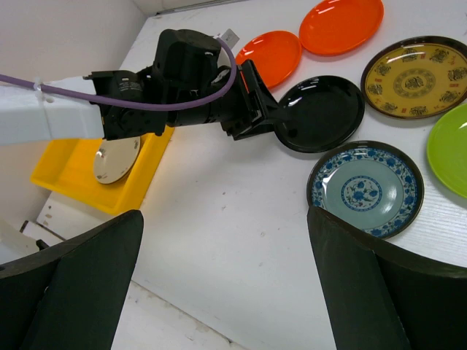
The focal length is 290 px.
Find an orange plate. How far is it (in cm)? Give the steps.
Position in the image: (338, 25)
Edge pixels: (300, 27), (377, 27)
Apparent span = 377 − 300 = 77 px
True span ≈ 14.2 cm
Depth = focal length × true span ÷ apparent span = 290 × 14.2 ÷ 77 = 53.5 cm
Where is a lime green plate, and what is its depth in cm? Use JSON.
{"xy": [446, 149], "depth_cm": 37.5}
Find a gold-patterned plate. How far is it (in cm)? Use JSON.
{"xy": [416, 79], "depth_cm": 43.2}
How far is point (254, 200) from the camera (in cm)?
48.3
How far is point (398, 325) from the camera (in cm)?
6.7
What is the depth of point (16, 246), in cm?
42.1
